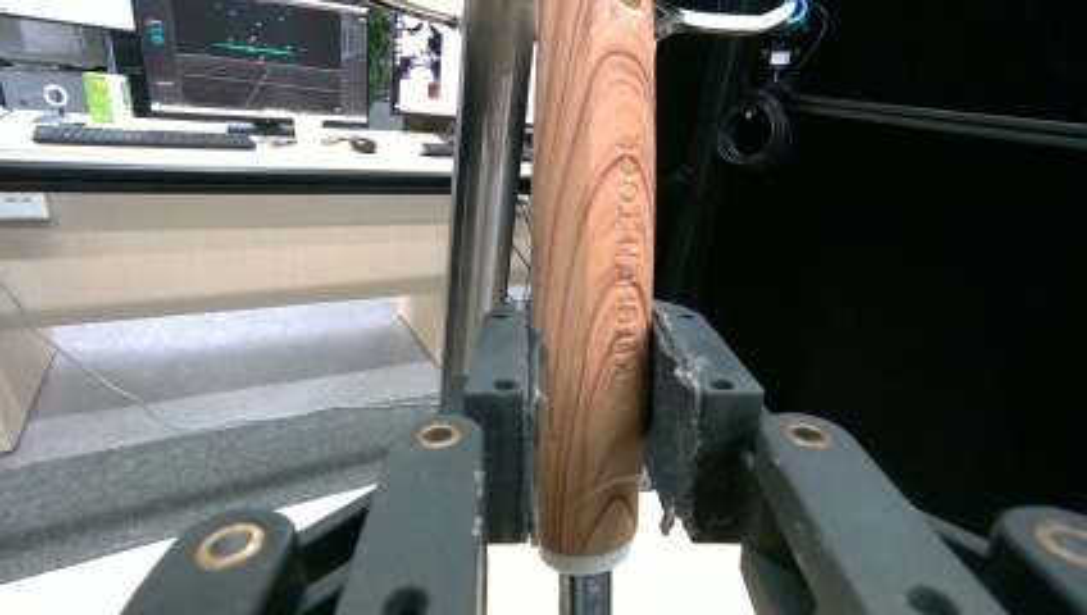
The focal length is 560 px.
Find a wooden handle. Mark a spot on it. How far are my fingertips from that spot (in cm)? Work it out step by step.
Where the fingertips would meet: at (591, 344), depth ~ 11.4 cm
Wooden handle: at (590, 270), depth ~ 9.3 cm
Forward = object depth - fingertip depth = 9.3 - 11.4 = -2.1 cm
Right of the fingertips ~ -0.2 cm
Down from the fingertips ~ -1.4 cm
Distance = sqrt(forward**2 + right**2 + down**2) = sqrt((-2.1)**2 + (-0.2)**2 + (-1.4)**2) = 2.5 cm
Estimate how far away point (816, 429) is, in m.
0.072
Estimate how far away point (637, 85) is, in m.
0.095
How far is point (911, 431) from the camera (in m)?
1.175
